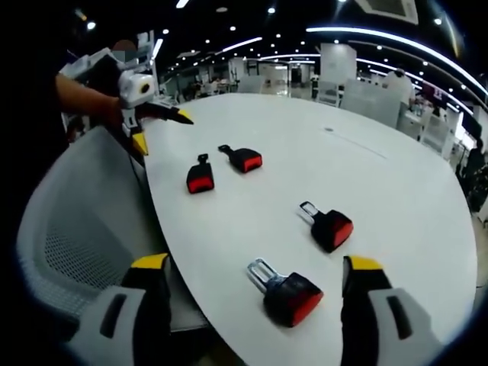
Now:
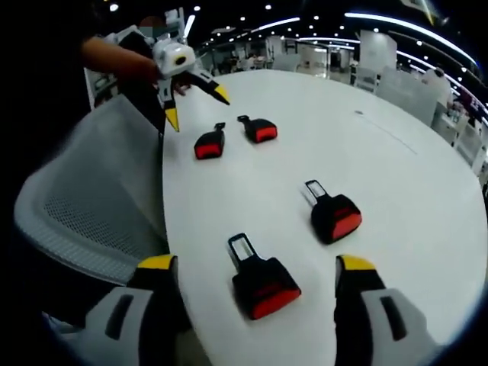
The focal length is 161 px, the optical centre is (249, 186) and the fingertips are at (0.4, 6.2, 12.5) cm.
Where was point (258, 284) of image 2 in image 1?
[290, 296]
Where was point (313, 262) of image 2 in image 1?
[321, 270]
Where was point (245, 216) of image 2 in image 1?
[252, 242]
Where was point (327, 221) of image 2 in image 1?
[327, 234]
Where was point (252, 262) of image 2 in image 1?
[275, 281]
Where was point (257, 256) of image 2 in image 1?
[278, 275]
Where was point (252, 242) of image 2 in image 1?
[269, 265]
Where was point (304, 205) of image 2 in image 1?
[303, 224]
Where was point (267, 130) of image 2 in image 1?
[253, 160]
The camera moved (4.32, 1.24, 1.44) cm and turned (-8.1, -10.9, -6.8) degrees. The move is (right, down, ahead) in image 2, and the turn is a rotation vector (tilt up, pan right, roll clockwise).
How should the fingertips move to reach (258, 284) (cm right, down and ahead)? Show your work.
Match in image 1: (290, 296)
Lens distortion: too large to triangulate
Depth ≈ 11.5 cm
Right of the camera ≈ 0.8 cm
Down from the camera ≈ 8.0 cm
From the fingertips = (right, down, depth) − fingertips = (0.8, 8.0, 11.5) − (0.4, 6.2, 12.5) = (0.4, 1.8, -1.0) cm
Is that point where the fingertips would close? no
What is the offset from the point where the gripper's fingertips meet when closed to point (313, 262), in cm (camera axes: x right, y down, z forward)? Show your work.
Match in image 1: (321, 270)
Lens distortion: too large to triangulate
Depth ≈ 14.4 cm
Right of the camera ≈ 6.6 cm
Down from the camera ≈ 7.9 cm
From the fingertips = (right, down, depth) − fingertips = (6.6, 7.9, 14.4) − (0.4, 6.2, 12.5) = (6.2, 1.7, 1.9) cm
Is that point where the fingertips would close? no
